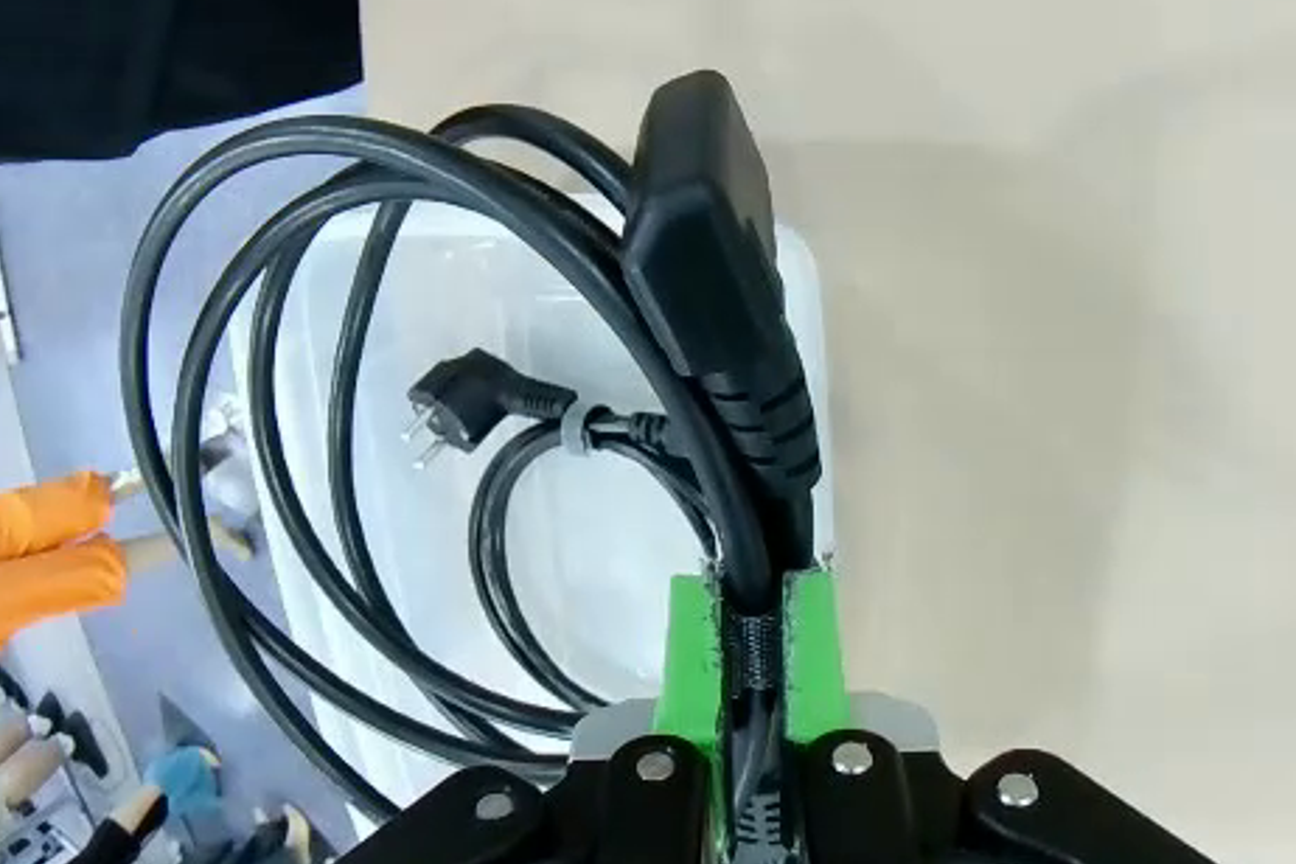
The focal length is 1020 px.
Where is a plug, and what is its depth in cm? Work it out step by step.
Location: (469, 391)
Edges: (467, 354), (495, 427)
Size in pixels = √((495 - 467)² + (427 - 354)²) = 78 px
Physical size ≈ 3.2 cm
Depth = focal length · physical size / size in pixels = 1020 · 3.2 / 78 = 41.8 cm
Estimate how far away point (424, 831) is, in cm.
10.0
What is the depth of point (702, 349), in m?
0.127
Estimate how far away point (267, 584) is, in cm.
218.1
